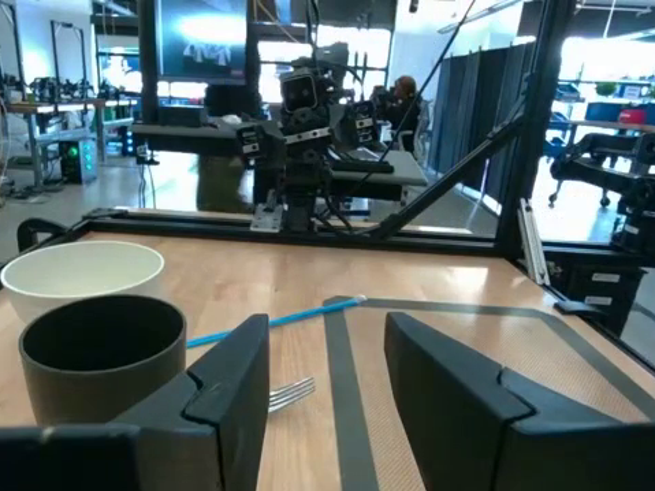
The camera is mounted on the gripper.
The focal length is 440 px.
Q: how far r the fingers from the black cup at (103, 348)
A: approx. 18.3 cm
Q: What's the along-axis gap between the gripper tips and the bowl at (69, 272)?
A: approx. 32.7 cm
Q: Is the bowl at (69, 272) rightward of where the gripper currently is?
A: no
